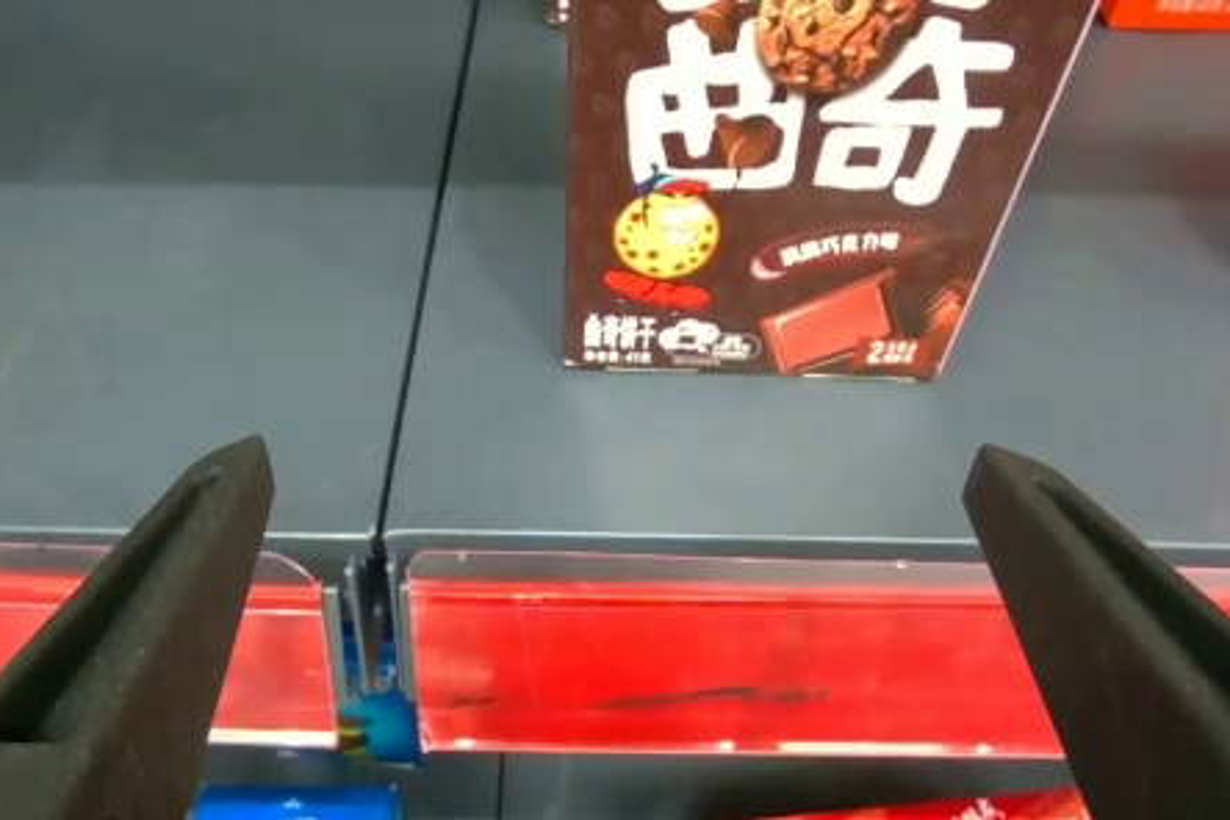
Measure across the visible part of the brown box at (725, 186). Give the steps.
Actual size ~ 10.8 cm
Edge pixels: (567, 184), (1019, 190)
Apparent size = sqrt((1019 - 567)**2 + (190 - 184)**2) = 452 px
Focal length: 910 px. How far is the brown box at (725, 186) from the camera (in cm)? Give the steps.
Depth = focal length * actual size / apparent size = 910 * 10.8 / 452 = 21.7 cm
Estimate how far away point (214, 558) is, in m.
0.099
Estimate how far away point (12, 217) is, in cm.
28.0
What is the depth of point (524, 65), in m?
0.338
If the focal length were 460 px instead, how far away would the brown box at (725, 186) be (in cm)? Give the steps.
Depth = focal length * actual size / apparent size = 460 * 10.8 / 452 = 11.0 cm
